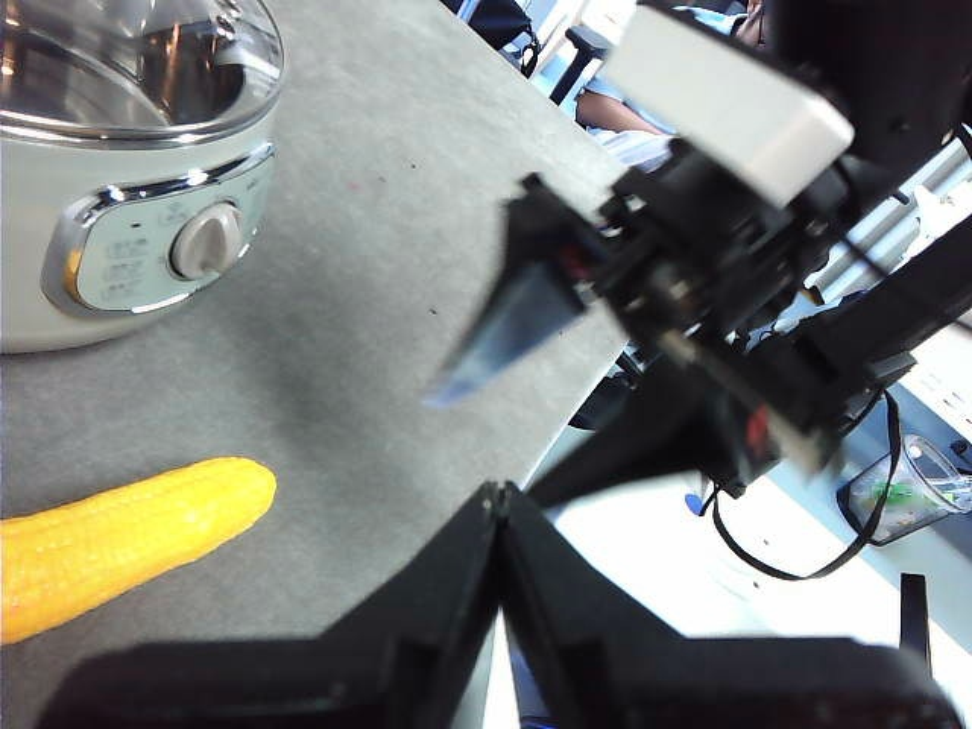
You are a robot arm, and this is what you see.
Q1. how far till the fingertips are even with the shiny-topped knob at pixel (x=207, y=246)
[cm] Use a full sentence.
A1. The gripper's remaining advance to be level with the shiny-topped knob at pixel (x=207, y=246) is 20.8 cm.

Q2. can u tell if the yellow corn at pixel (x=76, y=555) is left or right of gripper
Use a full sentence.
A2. For alignment with the yellow corn at pixel (x=76, y=555), the direction of travel is left.

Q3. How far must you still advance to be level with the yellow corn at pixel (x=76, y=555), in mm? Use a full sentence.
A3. Measured along the approach axis, the fingertips are short of the yellow corn at pixel (x=76, y=555) by 109 mm.

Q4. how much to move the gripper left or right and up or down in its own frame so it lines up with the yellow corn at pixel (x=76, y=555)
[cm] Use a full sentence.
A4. Aligning the claw with the yellow corn at pixel (x=76, y=555) in the end effector's frame takes 15.5 cm left and 8.3 cm down.

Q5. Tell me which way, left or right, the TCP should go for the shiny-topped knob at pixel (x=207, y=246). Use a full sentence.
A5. From the hand's current position, the shiny-topped knob at pixel (x=207, y=246) is to the left.

